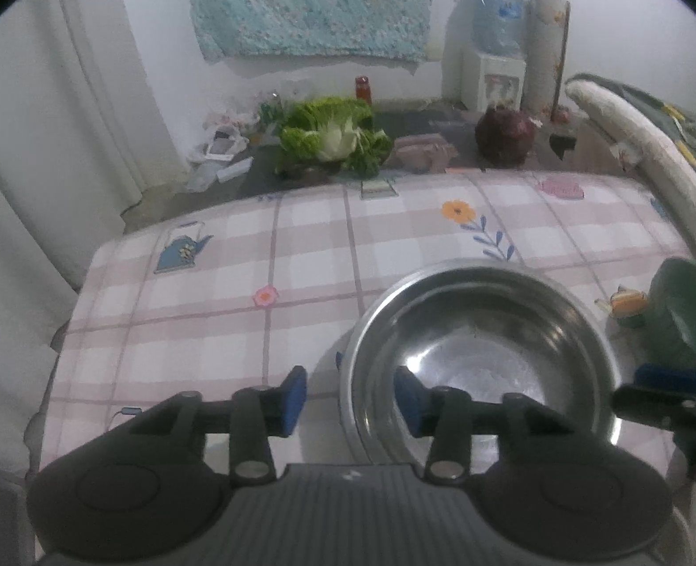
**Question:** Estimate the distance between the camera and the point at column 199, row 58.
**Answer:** 139.1 cm.

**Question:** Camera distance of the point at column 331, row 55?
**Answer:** 149.4 cm.

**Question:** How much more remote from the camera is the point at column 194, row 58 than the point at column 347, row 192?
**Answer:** 99.1 cm.

